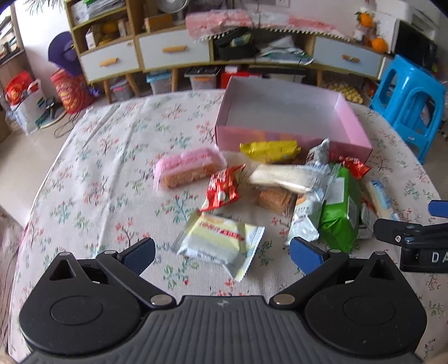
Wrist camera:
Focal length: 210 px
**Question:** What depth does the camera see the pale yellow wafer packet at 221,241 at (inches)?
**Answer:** 7.8 inches

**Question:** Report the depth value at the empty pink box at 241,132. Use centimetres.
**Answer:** 28.2 centimetres

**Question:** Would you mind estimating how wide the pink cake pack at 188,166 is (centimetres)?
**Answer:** 4.2 centimetres

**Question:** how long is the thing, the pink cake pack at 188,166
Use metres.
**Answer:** 0.097 metres

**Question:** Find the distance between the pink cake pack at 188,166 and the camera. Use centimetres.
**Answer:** 26.3 centimetres

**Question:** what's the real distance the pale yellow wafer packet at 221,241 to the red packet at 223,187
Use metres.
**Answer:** 0.063 metres

